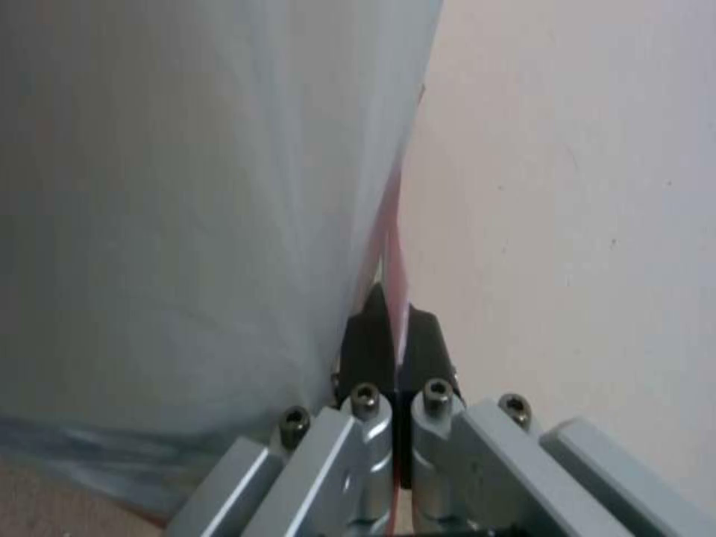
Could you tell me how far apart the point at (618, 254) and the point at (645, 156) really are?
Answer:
The point at (618, 254) and the point at (645, 156) sit about 11.9 cm from each other.
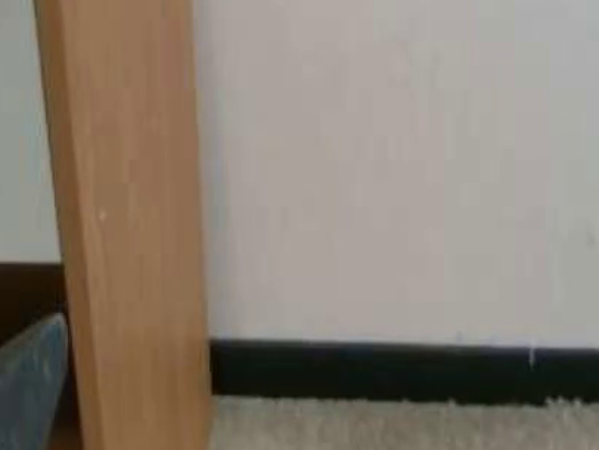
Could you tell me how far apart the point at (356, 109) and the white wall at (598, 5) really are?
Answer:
The point at (356, 109) and the white wall at (598, 5) sit about 25.1 cm from each other.
